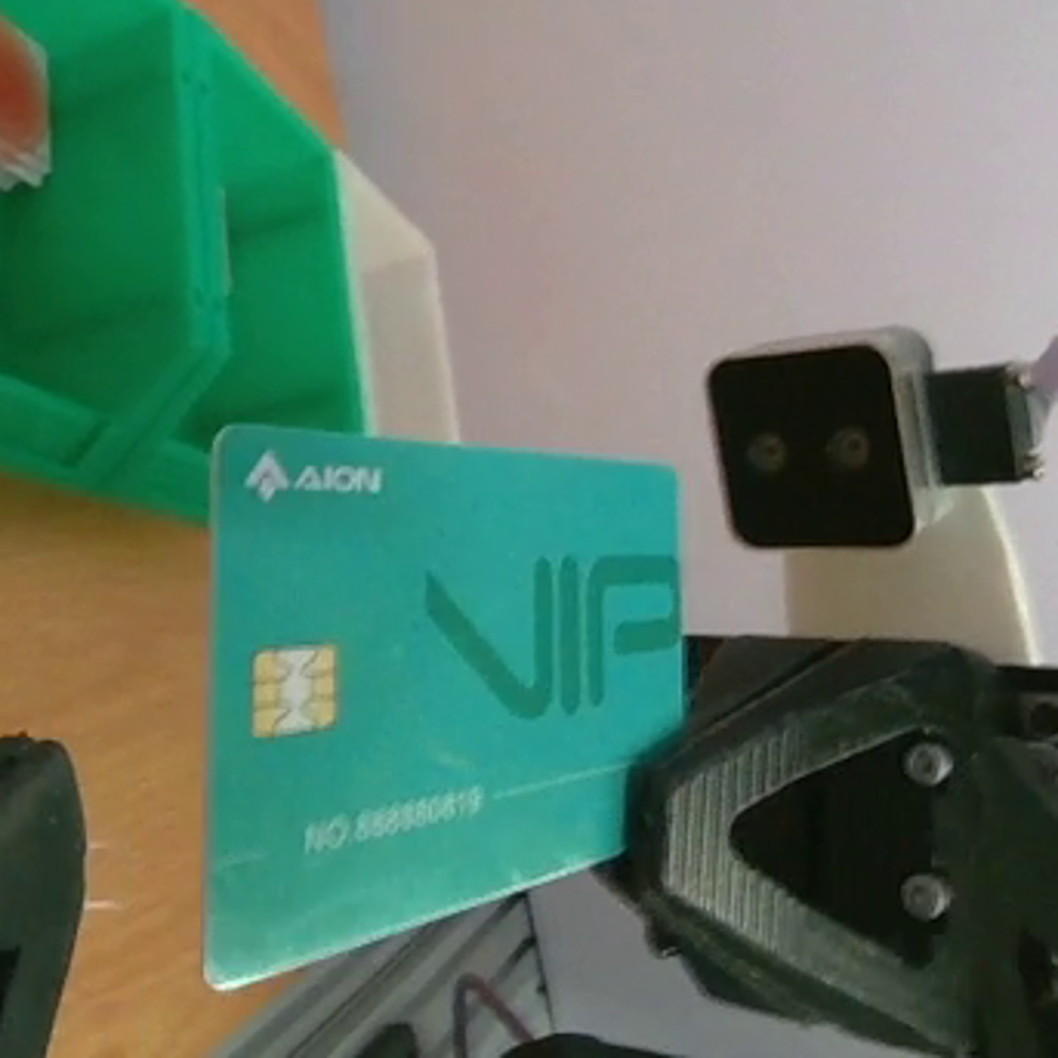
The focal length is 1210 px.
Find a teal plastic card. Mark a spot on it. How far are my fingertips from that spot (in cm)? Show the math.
Where the fingertips would meet: pixel (519, 810), depth ≈ 9.5 cm
Teal plastic card: pixel (448, 655), depth ≈ 14.1 cm
Ahead = object depth - fingertip depth = 14.1 - 9.5 = 4.6 cm
Right of the fingertips ≈ -0.8 cm
Down from the fingertips ≈ -0.2 cm
Total distance = √(ahead² + right² + down²) = √(4.6² + (-0.8)² + (-0.2)²) = 4.7 cm
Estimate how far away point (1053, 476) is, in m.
0.69
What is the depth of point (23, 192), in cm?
43.7
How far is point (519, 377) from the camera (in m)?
0.79
